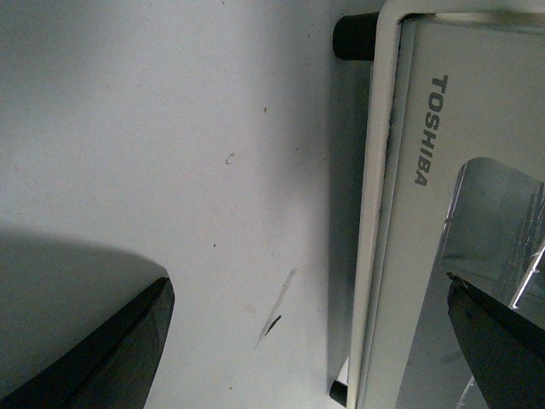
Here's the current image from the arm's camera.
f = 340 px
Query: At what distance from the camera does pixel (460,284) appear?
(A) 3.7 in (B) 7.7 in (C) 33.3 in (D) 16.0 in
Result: (A)
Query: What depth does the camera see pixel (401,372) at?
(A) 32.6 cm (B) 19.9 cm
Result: (B)
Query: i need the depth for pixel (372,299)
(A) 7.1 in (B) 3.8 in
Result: (A)
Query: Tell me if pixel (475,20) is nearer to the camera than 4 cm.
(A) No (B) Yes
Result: (A)
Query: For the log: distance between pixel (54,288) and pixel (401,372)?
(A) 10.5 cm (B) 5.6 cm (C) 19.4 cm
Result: (C)
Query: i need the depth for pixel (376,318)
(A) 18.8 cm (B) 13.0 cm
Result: (A)
